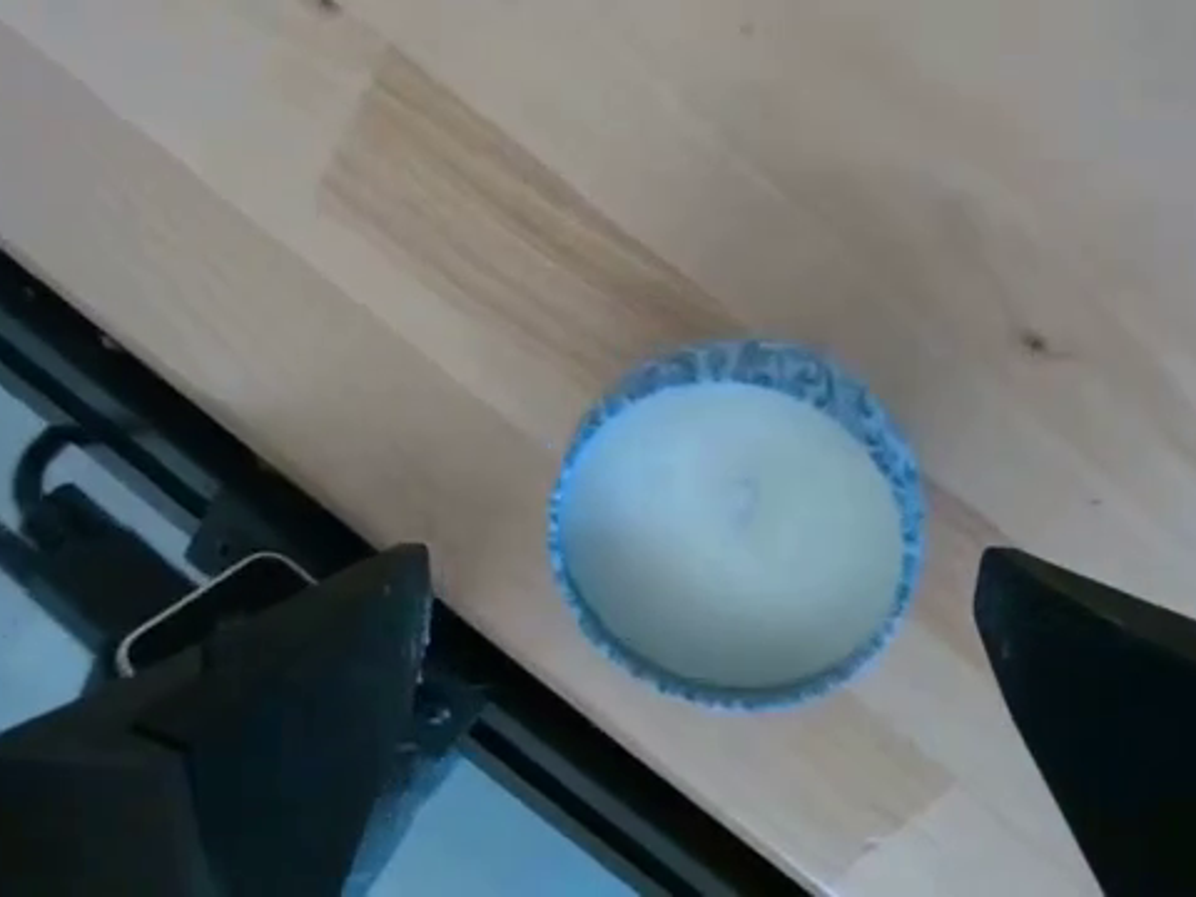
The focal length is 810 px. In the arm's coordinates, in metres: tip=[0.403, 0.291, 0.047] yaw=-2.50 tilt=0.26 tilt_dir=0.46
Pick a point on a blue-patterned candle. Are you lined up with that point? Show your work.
Blue-patterned candle: at (733, 519)
Where the gripper would land: (740, 517)
Error right in the picture ≈ -0.001 m
Error up in the picture ≈ -0.001 m
Picture right, in the arm's axes = (cos(yaw), sin(yaw)) = (cos(-2.50), sin(-2.50)) = (-0.801, -0.598)
Picture up, in the arm's axes = (-sin(yaw), cos(yaw)) = (0.598, -0.801)
Move = error right × picture right + error up × picture up = -0.001 × (-0.801, -0.598) + (-0.001) × (0.598, -0.801) = (0.000, 0.001) m
Target = tip + move = (0.403, 0.291) + (0.000, 0.001) = (0.403, 0.292) m
Distance to move = √(0.000² + 0.001²) = 0.001 m
Lined up (within 0.02 m)? 0.001 < 0.02, so yes
